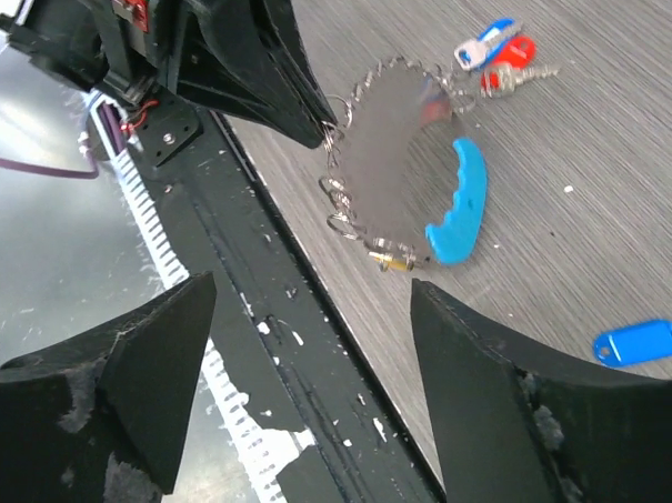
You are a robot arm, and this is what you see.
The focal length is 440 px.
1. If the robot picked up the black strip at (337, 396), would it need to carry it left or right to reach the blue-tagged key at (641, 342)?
Right.
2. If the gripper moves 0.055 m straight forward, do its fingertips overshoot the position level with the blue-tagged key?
Yes.
